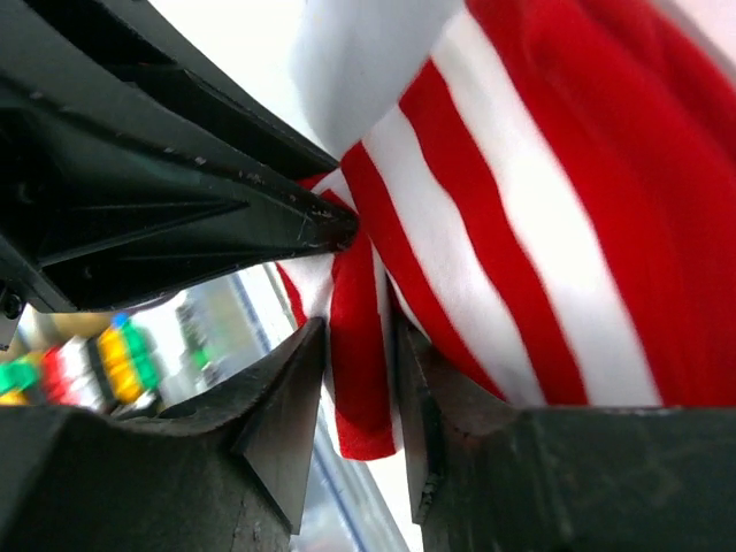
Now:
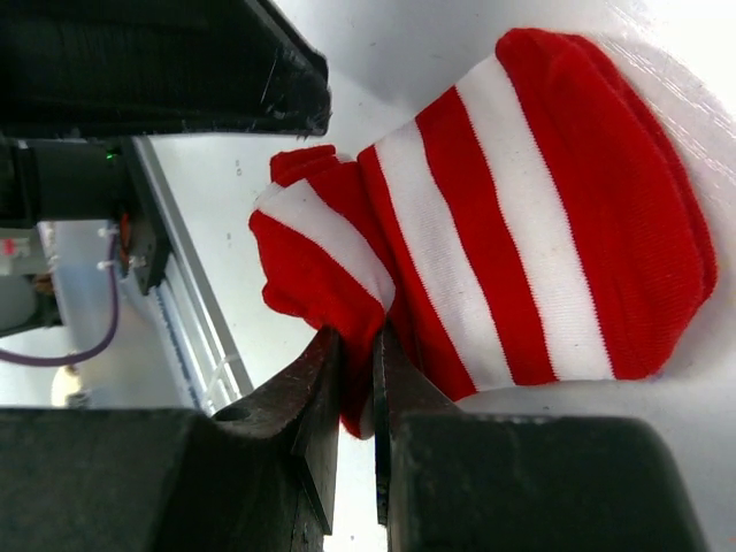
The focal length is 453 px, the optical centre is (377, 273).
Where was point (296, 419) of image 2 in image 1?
on the gripper
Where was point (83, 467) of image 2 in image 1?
on the gripper
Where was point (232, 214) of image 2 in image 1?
hidden
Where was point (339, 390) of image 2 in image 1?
on the gripper
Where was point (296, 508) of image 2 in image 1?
on the gripper
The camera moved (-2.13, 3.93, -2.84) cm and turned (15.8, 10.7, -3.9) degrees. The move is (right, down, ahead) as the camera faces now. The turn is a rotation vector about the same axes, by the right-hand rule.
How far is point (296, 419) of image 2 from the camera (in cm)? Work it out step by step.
In image 1: it moves with the camera, so can't triangulate
Estimated depth ≈ 7.1 cm
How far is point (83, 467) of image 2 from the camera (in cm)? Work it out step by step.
In image 1: it moves with the camera, so can't triangulate
Estimated depth ≈ 3.2 cm
